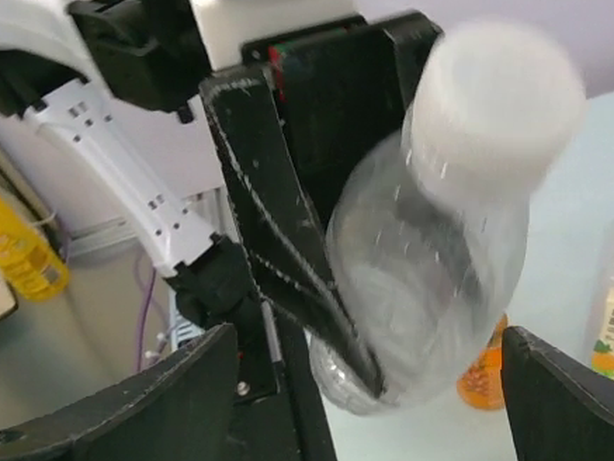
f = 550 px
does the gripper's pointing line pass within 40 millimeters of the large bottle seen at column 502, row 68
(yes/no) no
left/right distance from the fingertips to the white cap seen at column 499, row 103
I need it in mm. right 25 millimeters
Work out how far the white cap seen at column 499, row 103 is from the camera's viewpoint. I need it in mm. 101 millimeters
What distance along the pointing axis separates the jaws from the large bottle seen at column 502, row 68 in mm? 14 millimeters
